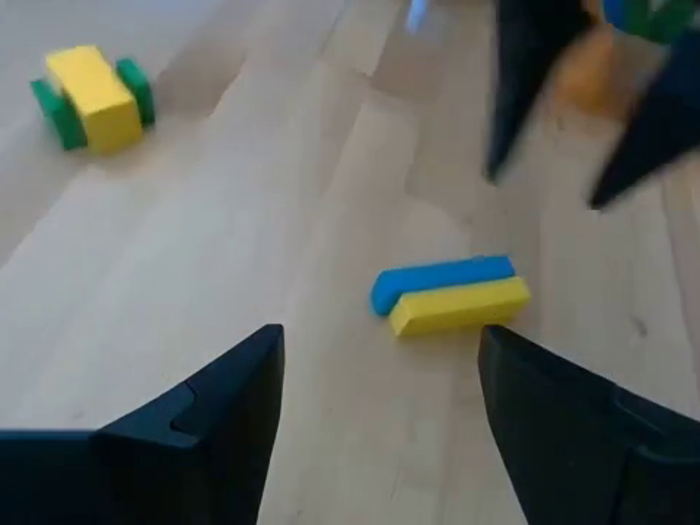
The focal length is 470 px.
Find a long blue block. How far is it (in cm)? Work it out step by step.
Position in the image: (471, 270)
Opposite edges: (370, 297), (503, 256)
Apparent size = √((503 − 370)² + (297 − 256)²) = 139 px
Actual size ≈ 7.7 cm
Depth = focal length × actual size / apparent size = 470 × 7.7 / 139 = 26.0 cm
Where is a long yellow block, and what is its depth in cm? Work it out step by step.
Position in the image: (484, 304)
Opposite edges: (389, 318), (529, 297)
Apparent size = √((529 − 389)² + (318 − 297)²) = 142 px
Actual size ≈ 7.5 cm
Depth = focal length × actual size / apparent size = 470 × 7.5 / 142 = 24.8 cm
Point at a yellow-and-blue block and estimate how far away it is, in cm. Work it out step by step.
Position in the image: (445, 296)
Opposite edges: (373, 306), (525, 285)
Apparent size = √((525 − 373)² + (306 − 285)²) = 153 px
Actual size ≈ 8.2 cm
Depth = focal length × actual size / apparent size = 470 × 8.2 / 153 = 25.2 cm
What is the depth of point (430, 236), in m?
0.292
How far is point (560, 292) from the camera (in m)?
0.286
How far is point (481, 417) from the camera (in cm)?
23.5
